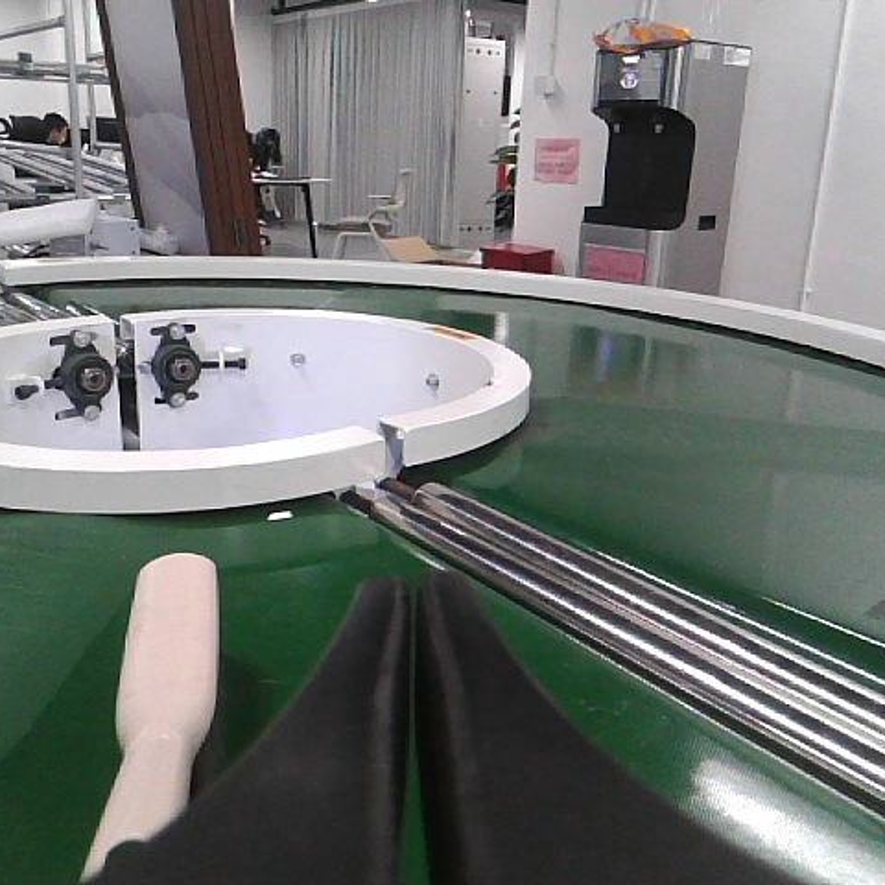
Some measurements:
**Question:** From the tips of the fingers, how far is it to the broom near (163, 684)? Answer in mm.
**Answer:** 258

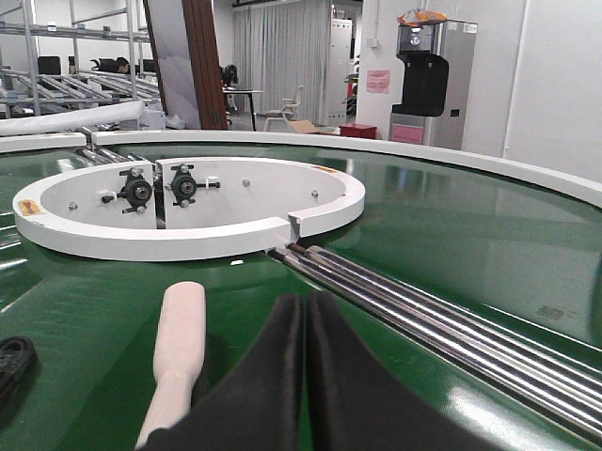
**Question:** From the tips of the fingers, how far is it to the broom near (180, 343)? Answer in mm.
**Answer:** 263

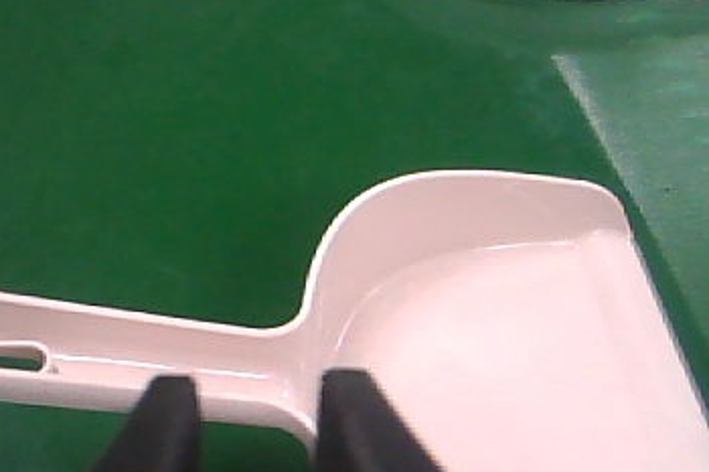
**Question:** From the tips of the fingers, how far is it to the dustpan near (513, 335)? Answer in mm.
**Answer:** 295

